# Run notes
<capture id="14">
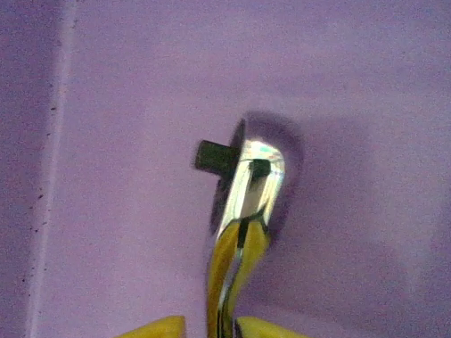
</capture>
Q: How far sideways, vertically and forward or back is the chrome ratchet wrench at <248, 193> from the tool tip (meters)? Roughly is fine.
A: right: 0.01 metres / up: 0.04 metres / forward: 0.00 metres
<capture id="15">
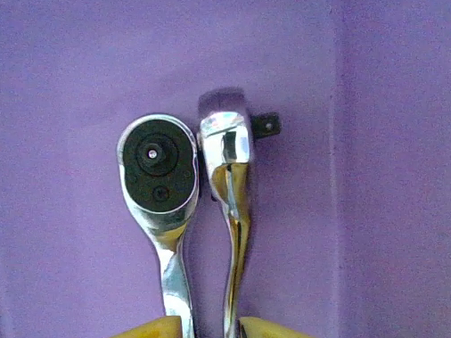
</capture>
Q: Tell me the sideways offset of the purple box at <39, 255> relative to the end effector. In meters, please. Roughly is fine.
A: left: 0.07 metres
